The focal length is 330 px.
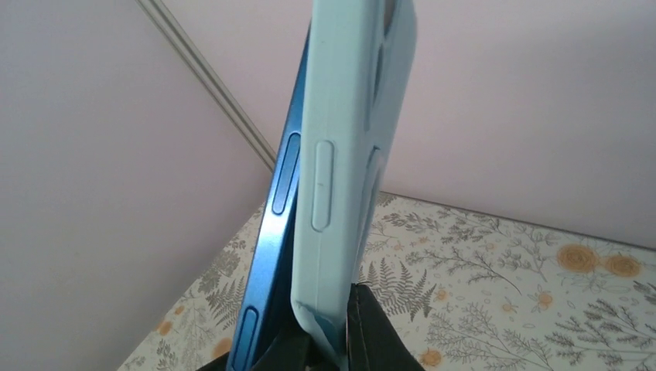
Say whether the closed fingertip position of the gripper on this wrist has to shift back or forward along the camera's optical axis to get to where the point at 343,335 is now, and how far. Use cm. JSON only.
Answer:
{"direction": "back", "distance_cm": 2.5}

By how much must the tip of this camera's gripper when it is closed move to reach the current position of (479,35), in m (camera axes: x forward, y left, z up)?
(0.211, -0.137, 0.177)

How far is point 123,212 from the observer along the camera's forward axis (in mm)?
643

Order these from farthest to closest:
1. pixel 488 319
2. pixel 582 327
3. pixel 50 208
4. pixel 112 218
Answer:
pixel 112 218
pixel 50 208
pixel 488 319
pixel 582 327

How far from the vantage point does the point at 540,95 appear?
31.5 centimetres

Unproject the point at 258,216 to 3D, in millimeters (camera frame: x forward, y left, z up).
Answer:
(761, 162, -63)

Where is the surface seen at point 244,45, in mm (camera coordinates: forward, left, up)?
(560, 145, 243)

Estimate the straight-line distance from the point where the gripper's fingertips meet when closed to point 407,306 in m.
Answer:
0.390

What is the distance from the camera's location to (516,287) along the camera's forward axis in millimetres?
402

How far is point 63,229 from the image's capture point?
583mm

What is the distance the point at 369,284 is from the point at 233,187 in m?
0.438

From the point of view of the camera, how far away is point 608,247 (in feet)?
1.260

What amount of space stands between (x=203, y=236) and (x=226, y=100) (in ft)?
1.030

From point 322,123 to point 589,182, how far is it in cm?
40.9

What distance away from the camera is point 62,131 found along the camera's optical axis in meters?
0.559

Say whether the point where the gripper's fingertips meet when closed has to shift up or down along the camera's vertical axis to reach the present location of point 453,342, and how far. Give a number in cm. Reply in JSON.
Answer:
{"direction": "down", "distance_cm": 14.8}

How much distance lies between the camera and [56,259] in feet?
1.915

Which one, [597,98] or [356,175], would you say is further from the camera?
[597,98]

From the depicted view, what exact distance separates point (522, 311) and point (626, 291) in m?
0.103

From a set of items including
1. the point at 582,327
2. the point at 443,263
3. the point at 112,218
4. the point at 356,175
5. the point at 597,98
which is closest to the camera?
the point at 356,175

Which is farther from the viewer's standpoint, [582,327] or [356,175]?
[582,327]

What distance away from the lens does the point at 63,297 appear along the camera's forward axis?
59.9cm

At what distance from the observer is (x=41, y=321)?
0.584 m

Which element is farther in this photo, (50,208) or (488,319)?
(50,208)

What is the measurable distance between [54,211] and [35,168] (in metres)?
0.079

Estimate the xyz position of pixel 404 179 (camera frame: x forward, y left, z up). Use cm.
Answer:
(57.1, -12.8, 1.5)

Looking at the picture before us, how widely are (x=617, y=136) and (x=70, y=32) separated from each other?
764 millimetres
